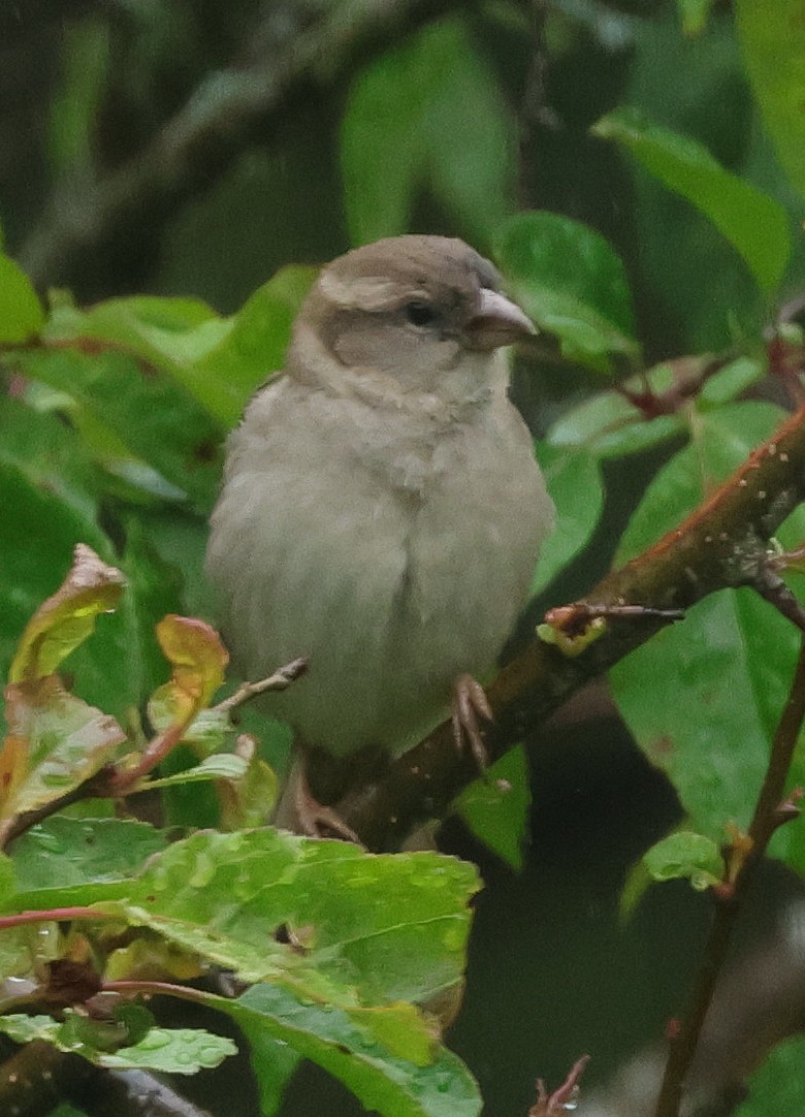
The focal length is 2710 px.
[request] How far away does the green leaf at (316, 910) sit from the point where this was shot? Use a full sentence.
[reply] Judging by eye, the green leaf at (316, 910) is 498 mm from the camera.
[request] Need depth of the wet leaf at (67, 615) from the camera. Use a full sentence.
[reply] The range from the camera to the wet leaf at (67, 615) is 512 mm.
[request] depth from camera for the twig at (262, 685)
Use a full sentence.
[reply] The camera depth at the twig at (262, 685) is 528 mm.
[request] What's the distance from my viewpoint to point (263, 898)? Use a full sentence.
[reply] Relative to the camera, point (263, 898) sits at a depth of 496 mm.
